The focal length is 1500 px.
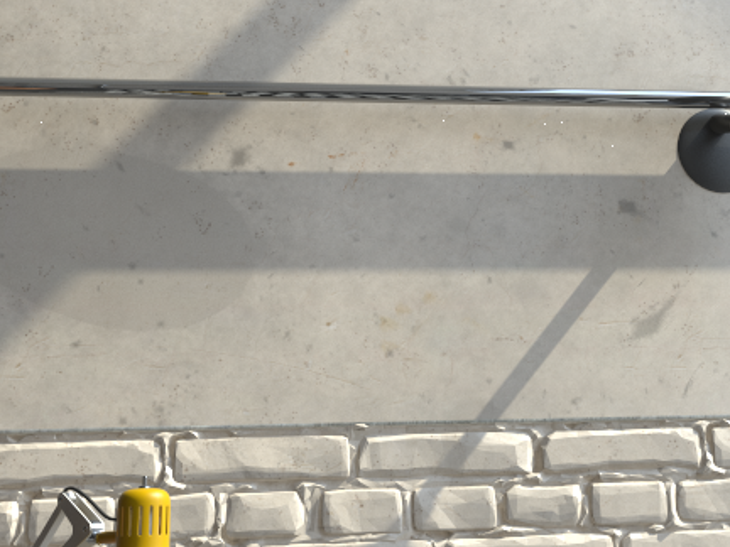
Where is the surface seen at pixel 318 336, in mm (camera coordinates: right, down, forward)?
(-69, 93, 2309)

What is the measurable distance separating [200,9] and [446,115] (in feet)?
1.41

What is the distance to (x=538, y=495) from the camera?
2298 mm

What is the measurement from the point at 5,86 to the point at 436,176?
2.20 feet

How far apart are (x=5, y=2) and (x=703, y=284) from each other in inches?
46.9

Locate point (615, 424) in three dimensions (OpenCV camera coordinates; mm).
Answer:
(388, 231, 2340)

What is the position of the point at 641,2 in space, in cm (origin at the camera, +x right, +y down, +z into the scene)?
(47, -46, 247)

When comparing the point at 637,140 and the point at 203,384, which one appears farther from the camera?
the point at 637,140

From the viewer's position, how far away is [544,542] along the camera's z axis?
2.29 meters

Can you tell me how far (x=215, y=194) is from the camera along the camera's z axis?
7.66 ft

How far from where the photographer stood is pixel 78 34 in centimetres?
236

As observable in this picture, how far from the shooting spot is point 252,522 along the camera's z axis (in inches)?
88.5

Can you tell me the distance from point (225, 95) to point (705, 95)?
775mm

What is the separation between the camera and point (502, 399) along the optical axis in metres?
2.32

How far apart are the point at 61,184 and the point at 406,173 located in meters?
0.53

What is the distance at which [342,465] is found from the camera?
89.7 inches

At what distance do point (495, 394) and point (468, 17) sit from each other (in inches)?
24.1

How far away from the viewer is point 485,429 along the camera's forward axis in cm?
232

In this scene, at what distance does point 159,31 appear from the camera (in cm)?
238
